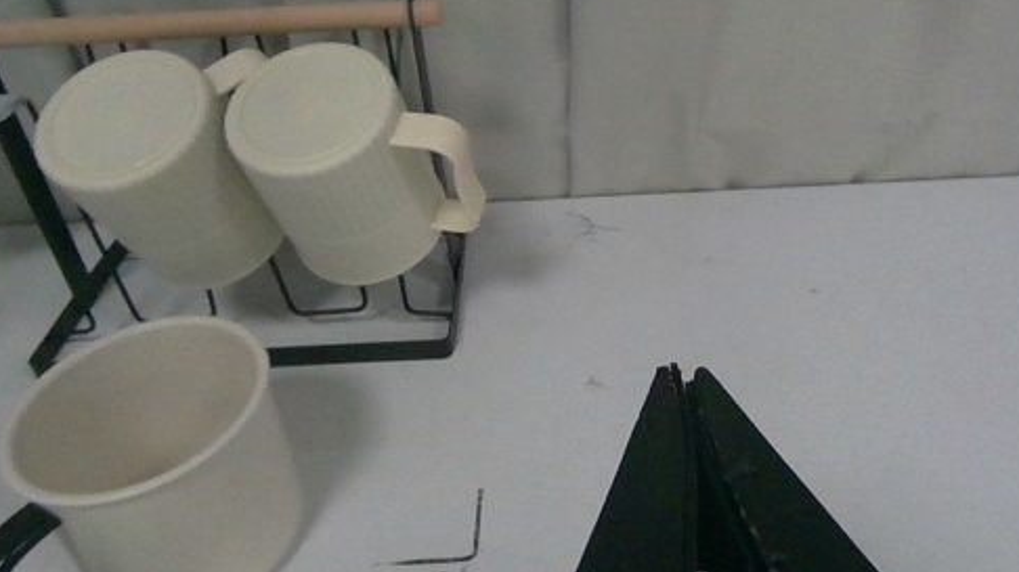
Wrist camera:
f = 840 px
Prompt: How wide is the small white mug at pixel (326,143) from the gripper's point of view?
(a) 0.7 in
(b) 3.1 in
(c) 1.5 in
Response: (b)

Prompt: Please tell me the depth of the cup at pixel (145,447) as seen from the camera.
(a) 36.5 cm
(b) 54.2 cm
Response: (a)

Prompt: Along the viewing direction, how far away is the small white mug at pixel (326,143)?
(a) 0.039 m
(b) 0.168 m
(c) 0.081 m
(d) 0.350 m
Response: (d)

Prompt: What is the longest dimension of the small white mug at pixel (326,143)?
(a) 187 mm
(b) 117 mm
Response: (b)

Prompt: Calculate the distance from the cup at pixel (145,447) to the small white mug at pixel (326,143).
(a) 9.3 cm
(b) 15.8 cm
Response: (b)

